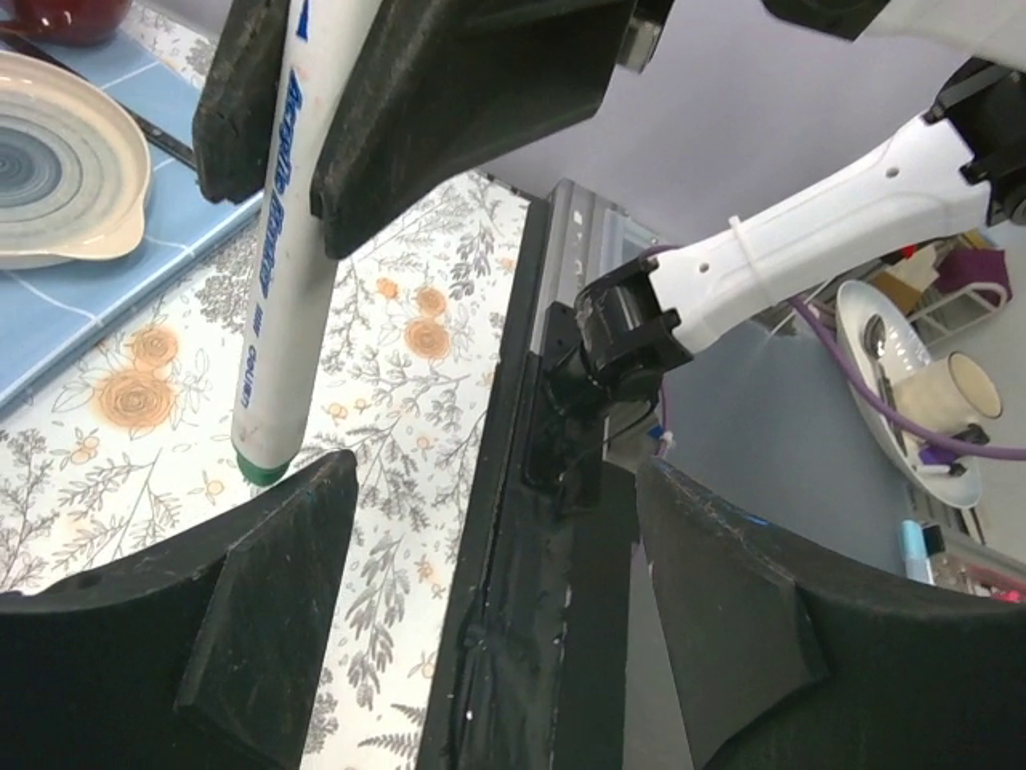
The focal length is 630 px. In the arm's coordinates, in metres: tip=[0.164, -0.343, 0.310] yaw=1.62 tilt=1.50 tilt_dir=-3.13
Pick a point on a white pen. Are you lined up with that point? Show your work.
White pen: at (273, 305)
Spot straight below the gripper: (283, 678)
Gap right in the picture ~ -0.057 m
Gap up in the picture ~ -0.004 m
Picture right, in the arm's axes = (cos(yaw), sin(yaw)) = (cos(1.62), sin(1.62)) = (-0.049, 0.999)
Picture up, in the arm's axes = (-sin(yaw), cos(yaw)) = (-0.999, -0.049)
Move = gap right * picture right + gap up * picture up = -0.057 * (-0.049, 0.999) + (-0.004) * (-0.999, -0.049) = (0.007, -0.057) m
Target = tip + move = (0.164, -0.343) + (0.007, -0.057) = (0.171, -0.400) m
Distance to move = sqrt(0.007**2 + (-0.057)**2) = 0.057 m
Lined up (within 0.02 m)? 0.057 >= 0.02, so no
